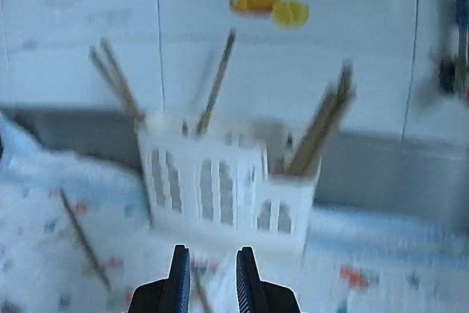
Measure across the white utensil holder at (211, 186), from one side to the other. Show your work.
True span ≈ 13.8 cm
Edge pixels: (218, 243), (231, 120)
Span in the image = √((231 − 218)² + (243 − 120)²) = 124 px
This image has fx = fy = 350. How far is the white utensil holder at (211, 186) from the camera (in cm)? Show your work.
Depth = focal length × true span ÷ span in the image = 350 × 13.8 ÷ 124 = 39.0 cm
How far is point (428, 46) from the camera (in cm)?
34.3
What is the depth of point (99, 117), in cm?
52.3
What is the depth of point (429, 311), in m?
0.29
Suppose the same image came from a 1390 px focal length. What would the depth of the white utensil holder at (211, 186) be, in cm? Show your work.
Depth = focal length × true span ÷ span in the image = 1390 × 13.8 ÷ 124 = 154.7 cm
